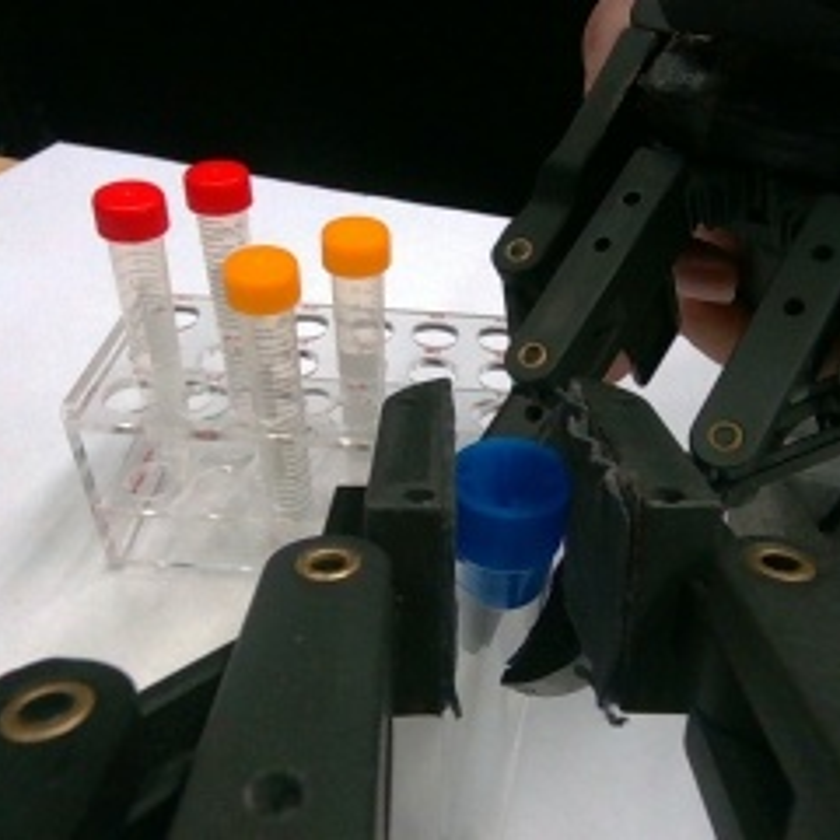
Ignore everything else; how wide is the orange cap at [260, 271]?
0.02 m

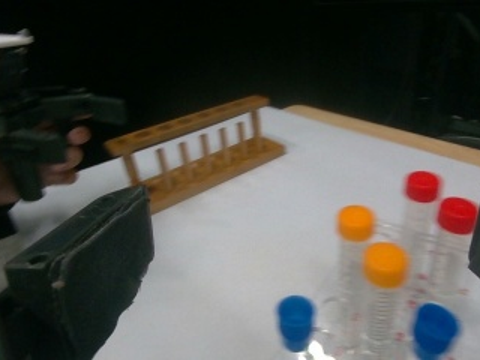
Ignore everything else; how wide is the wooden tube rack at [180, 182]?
0.10 m

